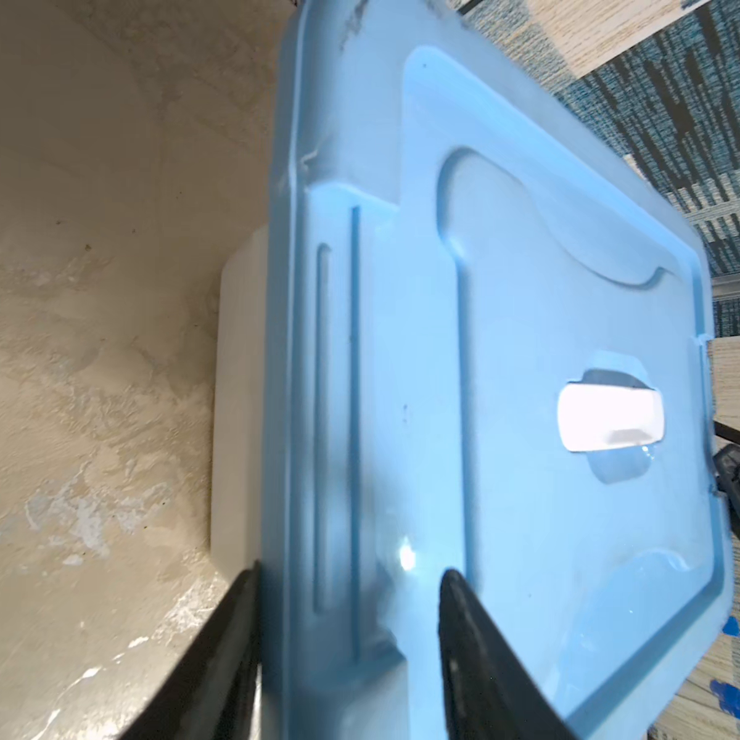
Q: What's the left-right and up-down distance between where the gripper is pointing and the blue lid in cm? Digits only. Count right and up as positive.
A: [+4.6, +5.1]
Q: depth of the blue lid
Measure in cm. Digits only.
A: 13.8
